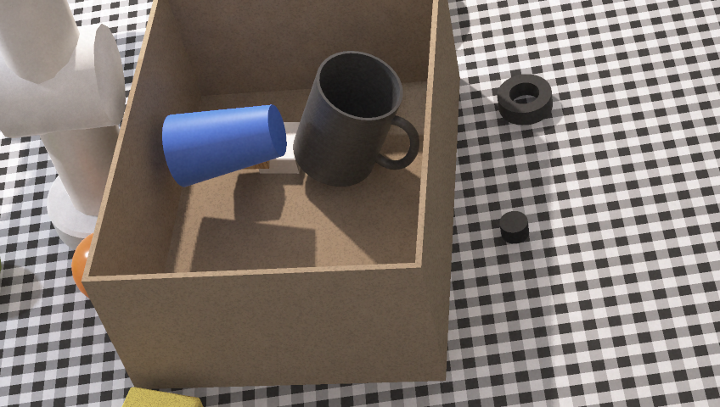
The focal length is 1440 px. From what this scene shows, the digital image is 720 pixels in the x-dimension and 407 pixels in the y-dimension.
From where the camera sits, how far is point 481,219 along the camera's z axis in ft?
4.777

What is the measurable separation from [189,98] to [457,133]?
0.300 meters

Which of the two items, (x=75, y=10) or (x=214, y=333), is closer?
(x=214, y=333)

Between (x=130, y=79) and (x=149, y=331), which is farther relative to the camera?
(x=130, y=79)

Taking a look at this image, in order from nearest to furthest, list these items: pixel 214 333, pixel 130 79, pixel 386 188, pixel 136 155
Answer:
1. pixel 214 333
2. pixel 136 155
3. pixel 386 188
4. pixel 130 79

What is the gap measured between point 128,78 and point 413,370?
22.28 inches

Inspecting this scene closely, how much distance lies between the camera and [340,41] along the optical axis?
1560 mm

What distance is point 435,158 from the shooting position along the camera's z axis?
1339mm

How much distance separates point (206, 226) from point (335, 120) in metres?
0.194

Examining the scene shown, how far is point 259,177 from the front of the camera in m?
1.541

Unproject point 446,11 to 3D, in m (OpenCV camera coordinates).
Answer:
(0.089, -0.198, 1.490)

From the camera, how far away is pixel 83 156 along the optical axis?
1434 mm

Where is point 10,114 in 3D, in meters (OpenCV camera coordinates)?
(-0.332, -0.085, 1.372)

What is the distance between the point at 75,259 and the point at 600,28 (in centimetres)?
63.0

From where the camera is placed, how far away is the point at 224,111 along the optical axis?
143.9 centimetres

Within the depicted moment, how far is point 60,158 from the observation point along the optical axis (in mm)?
1437

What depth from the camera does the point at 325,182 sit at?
4.899ft
